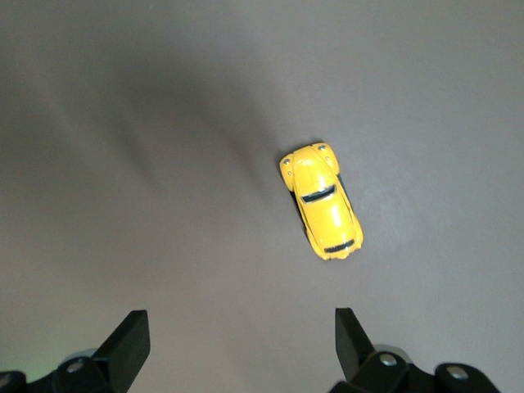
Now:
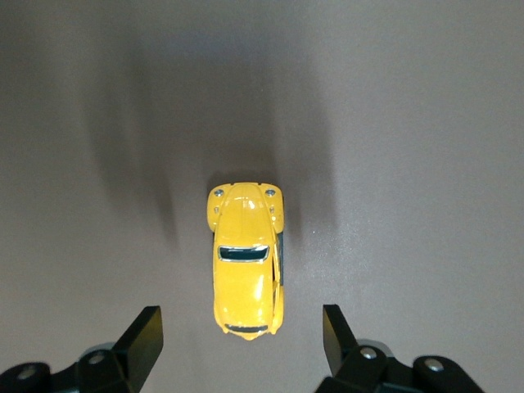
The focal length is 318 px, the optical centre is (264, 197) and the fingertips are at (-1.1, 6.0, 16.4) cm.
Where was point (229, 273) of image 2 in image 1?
[314, 211]
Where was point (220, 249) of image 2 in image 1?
[302, 197]
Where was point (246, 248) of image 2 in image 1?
[319, 191]
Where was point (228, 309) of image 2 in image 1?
[322, 239]
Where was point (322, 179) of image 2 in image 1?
[354, 125]
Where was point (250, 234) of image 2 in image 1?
[318, 181]
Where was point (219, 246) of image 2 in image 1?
[300, 196]
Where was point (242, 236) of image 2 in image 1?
[314, 184]
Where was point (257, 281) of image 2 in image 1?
[334, 210]
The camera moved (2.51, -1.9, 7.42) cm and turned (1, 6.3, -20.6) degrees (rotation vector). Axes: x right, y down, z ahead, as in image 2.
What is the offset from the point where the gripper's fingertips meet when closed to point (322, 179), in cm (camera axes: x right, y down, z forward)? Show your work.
In image 1: (354, 125)
Lens distortion: small
Without the rotation = (354, 125) rotated by (-1, -6.3, 20.6) degrees = (336, 162)
Shift in y = 162 − 179 = -17 px
Pixels from centre = 162 − 197 = -35 px
Depth = (focal length × move down − pixels from centre × move ahead) / shift = (318 × (-1.9) − (-35) × 7.42) / (-17) = (-604.2 − (-259.7)) / (-17) = -344.5 / (-17) = 20.3 cm
Right of the camera = (x − centre x) × depth / focal length = (322 − 264) × 20.3 / 318 = 3.7 cm
Down from the camera = (y − centre y) × depth / focal length = (179 − 197) × 20.3 / 318 = -1.1 cm
From the fingertips = (right, down, depth) − fingertips = (3.7, -1.1, 20.3) − (-1.1, 6.0, 16.4) = (4.8, -7.1, 3.9) cm
Between the fingers? no
